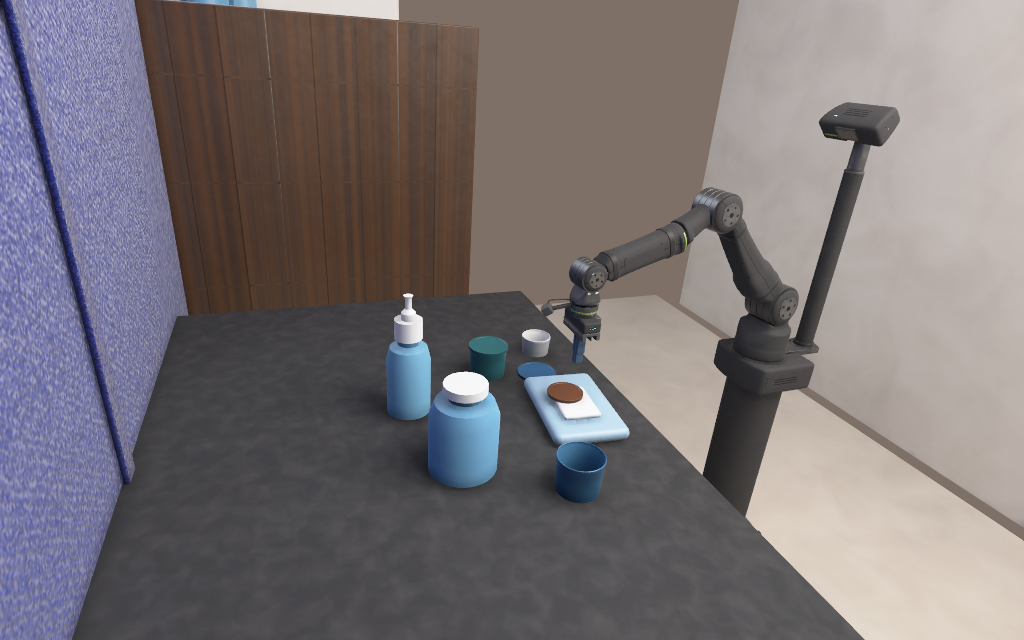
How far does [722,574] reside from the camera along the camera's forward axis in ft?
3.64

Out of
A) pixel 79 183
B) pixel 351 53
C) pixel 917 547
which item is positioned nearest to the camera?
pixel 79 183

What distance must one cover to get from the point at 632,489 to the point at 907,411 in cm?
225.5

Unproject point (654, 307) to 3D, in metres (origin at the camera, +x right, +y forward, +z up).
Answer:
(1.055, 4.388, 0.093)

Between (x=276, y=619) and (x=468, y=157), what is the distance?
1.75m

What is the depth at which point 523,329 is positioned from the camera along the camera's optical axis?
204.0 cm

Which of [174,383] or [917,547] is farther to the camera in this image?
[917,547]

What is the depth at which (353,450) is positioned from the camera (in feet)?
4.51

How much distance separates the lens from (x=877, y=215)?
2917mm

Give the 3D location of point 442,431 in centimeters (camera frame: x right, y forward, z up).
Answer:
(-14.4, 122.7, -23.1)

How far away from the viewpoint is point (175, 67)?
1852 mm

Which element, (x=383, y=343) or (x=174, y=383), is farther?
(x=383, y=343)

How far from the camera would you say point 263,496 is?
47.95 inches

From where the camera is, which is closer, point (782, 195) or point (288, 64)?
point (288, 64)

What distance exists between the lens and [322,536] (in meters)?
1.13

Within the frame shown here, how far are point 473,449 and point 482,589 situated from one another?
0.28 m

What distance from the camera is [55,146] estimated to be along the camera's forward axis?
98.5 centimetres

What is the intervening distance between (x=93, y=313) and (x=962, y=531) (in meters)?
3.04

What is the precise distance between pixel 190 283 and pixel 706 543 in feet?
6.23

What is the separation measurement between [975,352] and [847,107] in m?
1.59

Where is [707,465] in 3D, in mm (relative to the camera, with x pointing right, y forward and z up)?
(669, 2027, -498)

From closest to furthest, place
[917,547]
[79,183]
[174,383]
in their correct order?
[79,183] < [174,383] < [917,547]

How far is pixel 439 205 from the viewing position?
2330 mm
